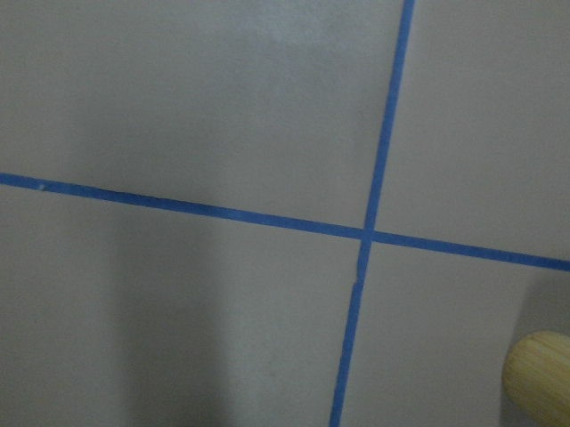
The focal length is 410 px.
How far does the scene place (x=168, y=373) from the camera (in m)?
0.366

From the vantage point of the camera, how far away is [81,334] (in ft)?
1.181

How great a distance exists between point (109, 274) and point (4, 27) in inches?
9.01

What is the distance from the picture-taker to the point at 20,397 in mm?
359

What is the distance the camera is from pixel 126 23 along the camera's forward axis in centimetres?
35.2

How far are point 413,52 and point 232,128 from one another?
0.574 feet

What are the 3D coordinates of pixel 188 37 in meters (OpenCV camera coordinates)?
(-0.084, -0.151, 0.355)

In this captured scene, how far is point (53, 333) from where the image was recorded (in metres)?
0.359

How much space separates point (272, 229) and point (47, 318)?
0.692 feet

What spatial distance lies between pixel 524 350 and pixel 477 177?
0.161 metres

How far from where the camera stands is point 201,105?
0.358 m

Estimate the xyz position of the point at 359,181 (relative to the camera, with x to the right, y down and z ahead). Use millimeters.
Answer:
(66, -28, 369)

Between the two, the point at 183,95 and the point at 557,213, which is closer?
the point at 183,95

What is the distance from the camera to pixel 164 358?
0.365 metres

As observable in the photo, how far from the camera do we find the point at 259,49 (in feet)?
1.178

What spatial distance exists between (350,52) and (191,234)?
0.213 meters

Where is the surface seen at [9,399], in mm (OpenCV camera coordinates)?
(-243, 165, 359)

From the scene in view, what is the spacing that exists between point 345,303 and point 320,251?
5.3 cm

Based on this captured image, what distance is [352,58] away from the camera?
36.4 cm
